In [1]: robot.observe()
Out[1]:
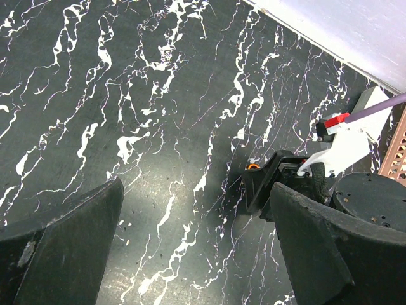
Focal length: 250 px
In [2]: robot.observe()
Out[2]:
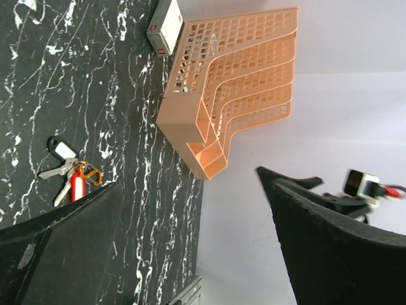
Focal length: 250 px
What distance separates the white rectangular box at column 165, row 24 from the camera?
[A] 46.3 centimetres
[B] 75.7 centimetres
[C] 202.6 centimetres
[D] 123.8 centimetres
A

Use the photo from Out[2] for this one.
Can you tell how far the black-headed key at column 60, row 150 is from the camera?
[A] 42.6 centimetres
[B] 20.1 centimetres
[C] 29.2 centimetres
C

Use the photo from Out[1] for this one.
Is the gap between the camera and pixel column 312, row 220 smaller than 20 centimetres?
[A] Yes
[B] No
A

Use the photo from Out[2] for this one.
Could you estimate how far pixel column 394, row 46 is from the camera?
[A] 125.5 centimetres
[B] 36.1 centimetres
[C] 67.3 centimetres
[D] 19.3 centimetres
C

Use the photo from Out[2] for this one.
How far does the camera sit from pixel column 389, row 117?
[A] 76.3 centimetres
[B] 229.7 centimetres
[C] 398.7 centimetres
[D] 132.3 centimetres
A

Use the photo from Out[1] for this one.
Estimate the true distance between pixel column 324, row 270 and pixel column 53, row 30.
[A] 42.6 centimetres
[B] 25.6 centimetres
A

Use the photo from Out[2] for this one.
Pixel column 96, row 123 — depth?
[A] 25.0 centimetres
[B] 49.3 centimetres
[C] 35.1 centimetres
C

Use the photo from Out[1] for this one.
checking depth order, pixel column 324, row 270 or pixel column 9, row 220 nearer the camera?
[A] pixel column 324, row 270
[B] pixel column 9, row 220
A

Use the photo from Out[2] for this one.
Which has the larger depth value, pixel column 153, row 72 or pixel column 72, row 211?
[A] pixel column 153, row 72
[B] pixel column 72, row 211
A

